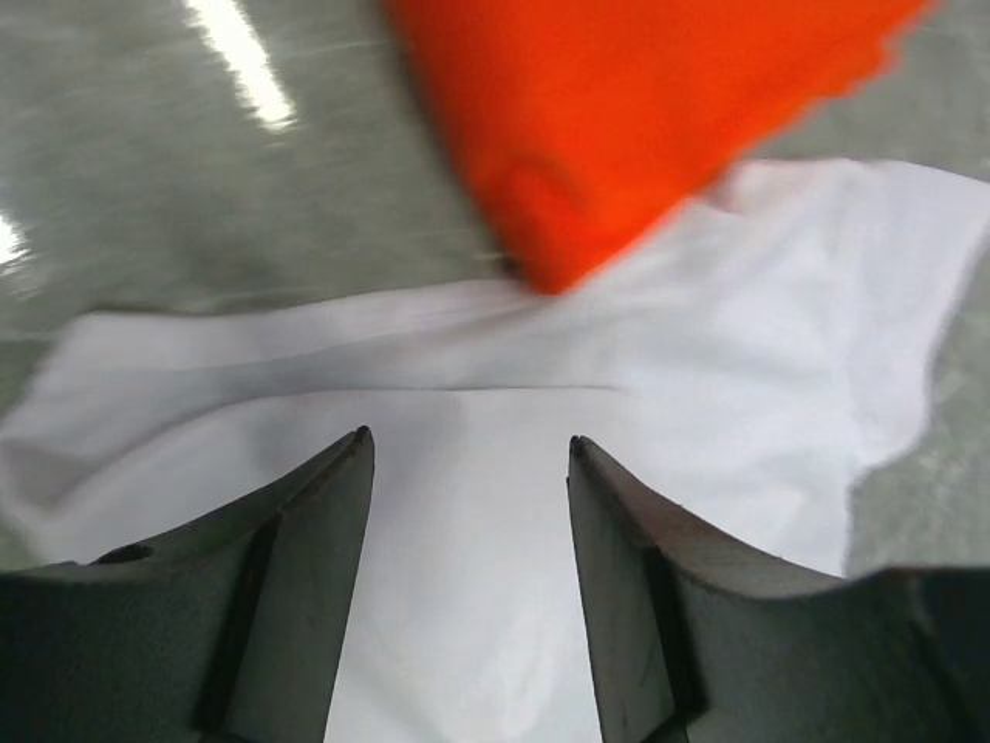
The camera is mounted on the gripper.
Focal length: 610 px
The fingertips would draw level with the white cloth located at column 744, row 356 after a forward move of 11.0 cm.
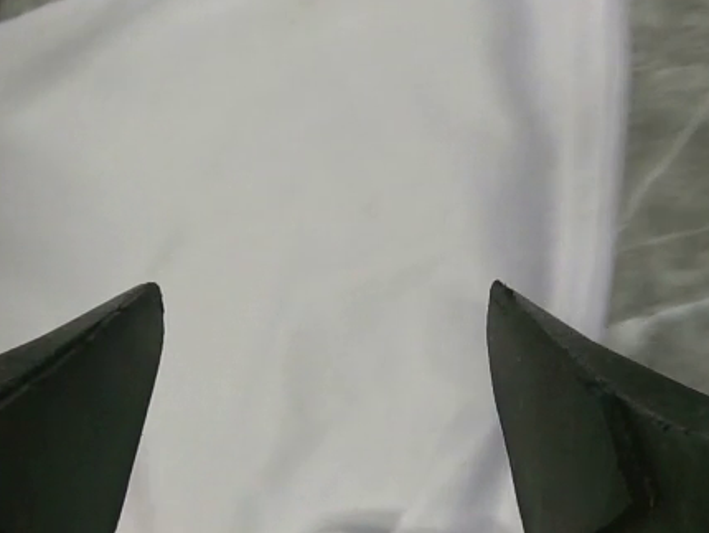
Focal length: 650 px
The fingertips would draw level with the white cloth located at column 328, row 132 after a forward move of 15.1 cm.
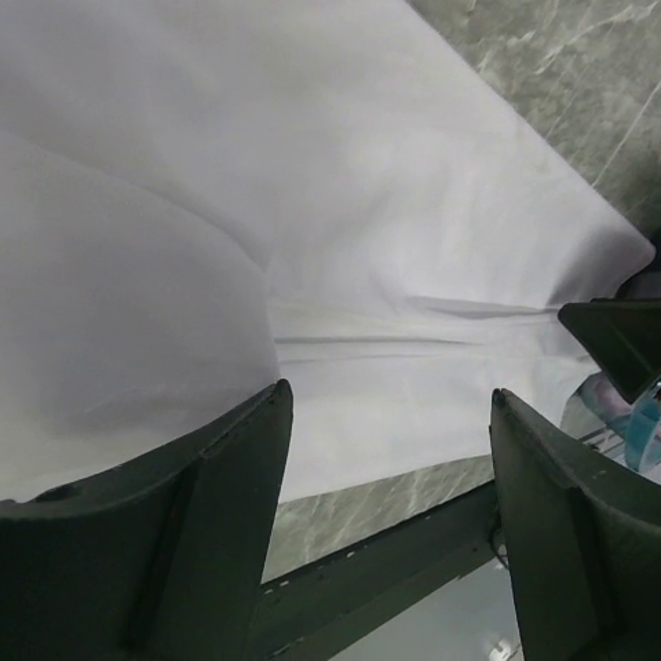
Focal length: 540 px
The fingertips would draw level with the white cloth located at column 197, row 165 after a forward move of 6.6 cm.
